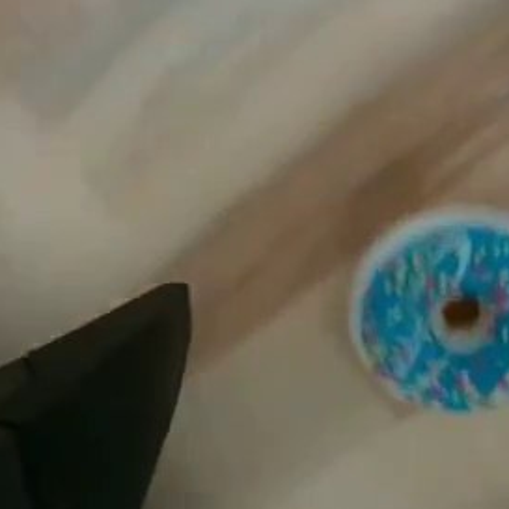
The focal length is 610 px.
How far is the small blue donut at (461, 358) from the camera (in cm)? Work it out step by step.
Actual size ≈ 4.8 cm
Edge pixels: (452, 410), (457, 207)
Apparent size = √((457 − 452)² + (410 − 207)²) = 203 px
Distance = focal length × actual size / apparent size = 610 × 4.8 / 203 = 14.4 cm
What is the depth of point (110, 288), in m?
0.151
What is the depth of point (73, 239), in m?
0.148
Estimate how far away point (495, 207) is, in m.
0.139
